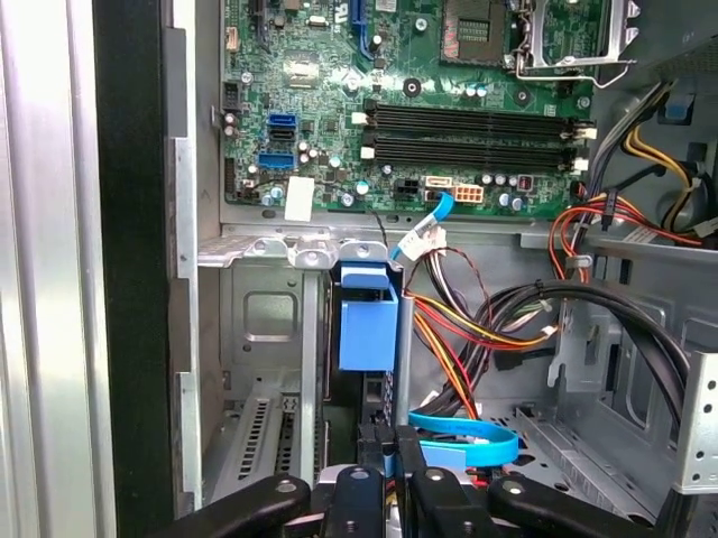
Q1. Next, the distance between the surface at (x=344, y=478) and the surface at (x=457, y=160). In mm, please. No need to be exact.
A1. 238

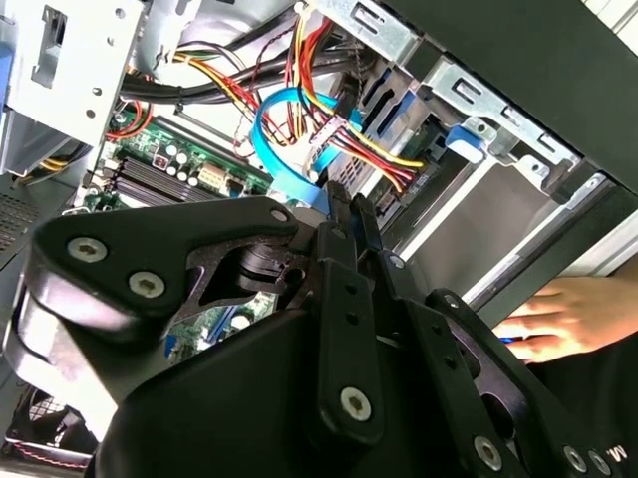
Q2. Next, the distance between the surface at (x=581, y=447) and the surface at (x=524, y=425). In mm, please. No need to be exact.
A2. 11

